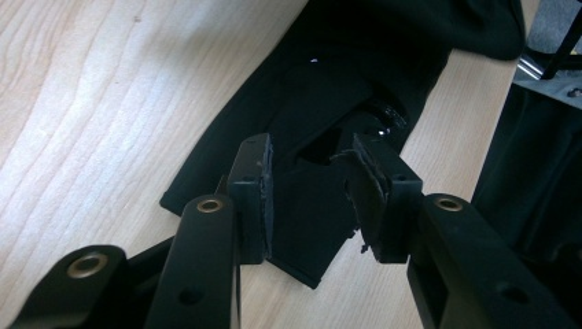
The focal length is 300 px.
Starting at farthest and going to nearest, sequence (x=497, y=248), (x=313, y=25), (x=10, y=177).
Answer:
(x=313, y=25), (x=10, y=177), (x=497, y=248)

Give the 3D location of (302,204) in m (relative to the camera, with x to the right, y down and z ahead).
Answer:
(0.006, 0.021, 0.153)

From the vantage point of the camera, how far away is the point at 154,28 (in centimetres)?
17.4

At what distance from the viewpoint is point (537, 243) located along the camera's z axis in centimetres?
20.4

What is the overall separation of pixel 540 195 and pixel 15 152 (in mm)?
324

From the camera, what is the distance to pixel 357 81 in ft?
0.572

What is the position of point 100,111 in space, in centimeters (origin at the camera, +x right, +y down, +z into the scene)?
(-10.2, -2.9, 15.9)

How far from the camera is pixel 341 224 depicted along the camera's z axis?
0.156 meters

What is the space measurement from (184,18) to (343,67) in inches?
3.95

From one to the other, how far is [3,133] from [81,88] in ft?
0.138

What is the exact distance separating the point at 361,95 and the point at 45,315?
162 mm

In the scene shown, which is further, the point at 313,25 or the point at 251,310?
the point at 313,25

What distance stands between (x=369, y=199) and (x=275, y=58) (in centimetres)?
11.7

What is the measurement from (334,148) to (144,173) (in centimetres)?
10.2

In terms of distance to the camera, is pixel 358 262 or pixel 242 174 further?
pixel 358 262

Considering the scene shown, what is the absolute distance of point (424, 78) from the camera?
0.619 ft

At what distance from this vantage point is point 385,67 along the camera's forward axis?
181mm

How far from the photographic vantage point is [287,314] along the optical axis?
15.9 centimetres

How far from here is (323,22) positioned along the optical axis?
0.183 metres

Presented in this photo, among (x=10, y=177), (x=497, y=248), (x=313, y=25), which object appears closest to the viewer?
(x=497, y=248)

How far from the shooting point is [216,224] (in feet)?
0.227

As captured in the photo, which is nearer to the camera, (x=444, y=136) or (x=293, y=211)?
(x=293, y=211)

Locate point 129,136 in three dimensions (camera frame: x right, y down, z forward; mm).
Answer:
(-87, -15, 160)
